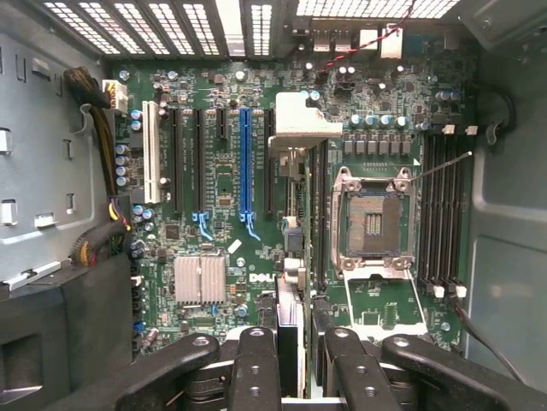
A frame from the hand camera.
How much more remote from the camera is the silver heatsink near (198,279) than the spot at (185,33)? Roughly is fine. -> 0.06 m.
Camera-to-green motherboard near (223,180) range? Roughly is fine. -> 0.30 m.
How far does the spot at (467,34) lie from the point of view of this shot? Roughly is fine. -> 0.27 m.
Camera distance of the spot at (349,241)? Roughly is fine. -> 0.31 m.
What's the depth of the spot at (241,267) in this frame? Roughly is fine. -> 0.31 m.
